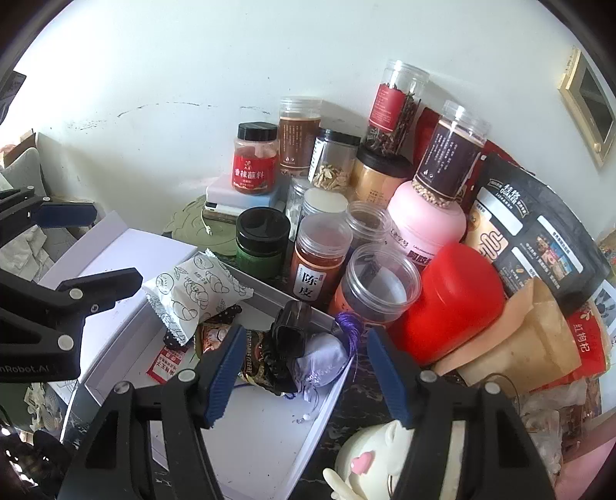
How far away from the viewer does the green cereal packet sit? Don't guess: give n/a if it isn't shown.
n/a
depth of the spot at (203, 263)
From where the picture was taken, the spot at (203, 263) is about 23.9 cm away.
Is the camera closer to the spot at (153, 397) than to the spot at (251, 132)? (Y/N)
Y
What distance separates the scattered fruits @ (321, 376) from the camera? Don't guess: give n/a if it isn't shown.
n/a
Give an estimate of the distance between the spot at (284, 381) and the snack packet @ (195, 292). Don't guess: give n/a if it isn't shown.
The estimated distance from the snack packet @ (195, 292) to the spot at (284, 381) is 12.6 cm.
Give a pixel on a red canister, and its distance along the optical axis in cm. Don't guess: give n/a if it isn't shown.
(454, 304), 19.8 cm
Give a pixel on a purple tassel, and its distance along the optical axis in cm. Don't guess: give n/a if it isn't shown.
(347, 327), 23.8 cm
Camera distance of the lilac pouch? Don't guess: give n/a if it isn't shown.
In camera coordinates, the lilac pouch has a depth of 22.7 cm.
